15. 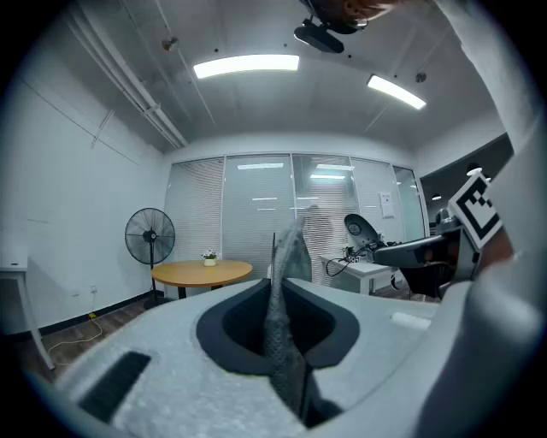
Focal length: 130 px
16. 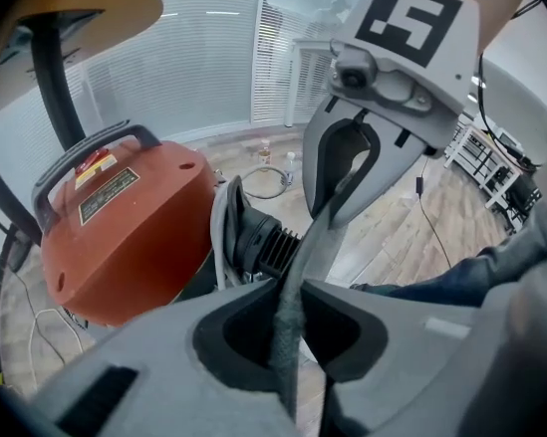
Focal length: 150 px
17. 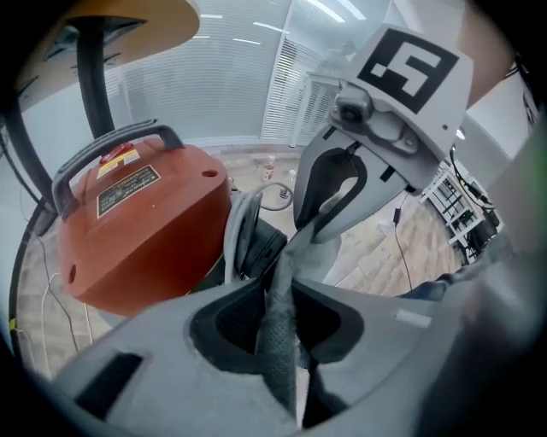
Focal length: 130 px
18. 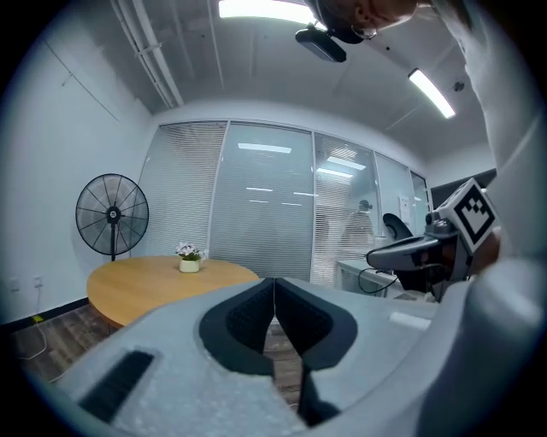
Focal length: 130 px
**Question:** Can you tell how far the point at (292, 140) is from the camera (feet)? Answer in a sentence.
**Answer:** The z-distance from the camera to the point at (292, 140) is 4.9 feet.

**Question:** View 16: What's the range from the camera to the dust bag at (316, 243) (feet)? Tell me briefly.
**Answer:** The dust bag at (316, 243) sits 0.4 feet from the camera.

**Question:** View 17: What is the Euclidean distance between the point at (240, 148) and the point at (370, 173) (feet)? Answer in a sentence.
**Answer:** A string stretched from the point at (240, 148) to the point at (370, 173) would measure 3.9 feet.

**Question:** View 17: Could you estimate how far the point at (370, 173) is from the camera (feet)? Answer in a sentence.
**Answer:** The point at (370, 173) has a depth from the camera of 0.3 feet.

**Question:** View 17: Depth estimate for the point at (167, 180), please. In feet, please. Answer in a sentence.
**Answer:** The camera sees the point at (167, 180) at a depth of 0.3 feet.

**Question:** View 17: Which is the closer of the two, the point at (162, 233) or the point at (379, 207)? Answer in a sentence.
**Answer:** Of the point at (162, 233) and the point at (379, 207), the camera is closer to the point at (162, 233).

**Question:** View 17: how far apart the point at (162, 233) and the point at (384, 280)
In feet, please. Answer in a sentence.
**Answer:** The point at (162, 233) and the point at (384, 280) are 3.0 feet apart.

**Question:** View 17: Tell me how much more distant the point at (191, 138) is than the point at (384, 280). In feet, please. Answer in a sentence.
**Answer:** The additional distance from the camera to the point at (191, 138), beyond the point at (384, 280), is 1.1 feet.

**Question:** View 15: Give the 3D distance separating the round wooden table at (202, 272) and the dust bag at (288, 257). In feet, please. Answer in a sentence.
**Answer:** Between the round wooden table at (202, 272) and the dust bag at (288, 257), the distance is 3.8 feet.

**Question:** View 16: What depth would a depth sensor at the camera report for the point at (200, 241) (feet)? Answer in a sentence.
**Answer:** From where the picture was taken, the point at (200, 241) is about 0.4 feet away.

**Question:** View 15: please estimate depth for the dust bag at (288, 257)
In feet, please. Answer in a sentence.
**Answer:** Looking through the camera, the dust bag at (288, 257) is about 0.4 feet away.

